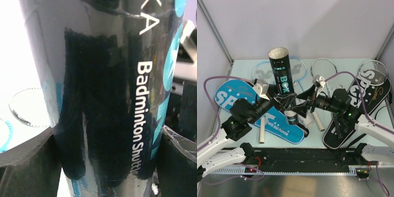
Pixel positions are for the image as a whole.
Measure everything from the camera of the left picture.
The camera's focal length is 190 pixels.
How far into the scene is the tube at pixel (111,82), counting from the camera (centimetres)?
7.0
